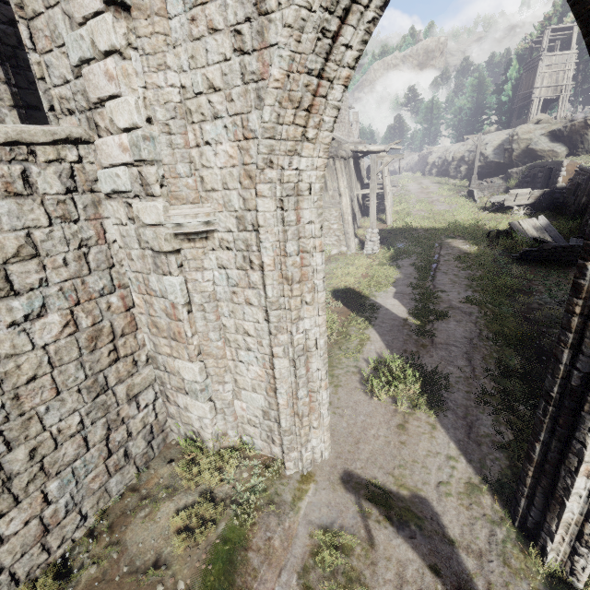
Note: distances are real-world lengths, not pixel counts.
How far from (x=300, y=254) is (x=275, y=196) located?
2.86ft

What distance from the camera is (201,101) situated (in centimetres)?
397

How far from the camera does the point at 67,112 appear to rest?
459 cm

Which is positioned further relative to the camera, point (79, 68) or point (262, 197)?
point (79, 68)

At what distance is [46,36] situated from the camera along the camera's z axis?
4246 mm

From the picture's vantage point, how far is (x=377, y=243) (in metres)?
15.6

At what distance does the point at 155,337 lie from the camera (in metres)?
5.64

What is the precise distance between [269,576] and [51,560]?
3592 millimetres

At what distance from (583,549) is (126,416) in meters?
7.11

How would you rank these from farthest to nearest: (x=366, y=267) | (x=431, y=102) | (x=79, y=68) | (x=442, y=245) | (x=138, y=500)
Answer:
(x=431, y=102) > (x=442, y=245) > (x=366, y=267) > (x=138, y=500) > (x=79, y=68)

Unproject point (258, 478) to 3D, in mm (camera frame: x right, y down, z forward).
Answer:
(-692, 3495, 5605)

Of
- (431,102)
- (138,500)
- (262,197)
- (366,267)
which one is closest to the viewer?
(262,197)

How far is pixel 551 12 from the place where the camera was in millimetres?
36469

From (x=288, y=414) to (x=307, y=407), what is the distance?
0.36 metres

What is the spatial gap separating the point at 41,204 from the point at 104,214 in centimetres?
87

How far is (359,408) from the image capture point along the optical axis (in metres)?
6.66

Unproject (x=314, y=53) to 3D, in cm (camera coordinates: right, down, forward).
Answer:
(21, -253, 310)

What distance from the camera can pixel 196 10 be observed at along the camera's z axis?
3.59m

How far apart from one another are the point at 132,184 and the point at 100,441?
445 cm

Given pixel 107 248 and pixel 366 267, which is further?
pixel 366 267

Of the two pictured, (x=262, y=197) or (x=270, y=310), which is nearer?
(x=262, y=197)

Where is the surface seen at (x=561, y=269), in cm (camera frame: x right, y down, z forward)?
(1055, -100, 1166)

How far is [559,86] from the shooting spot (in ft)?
101
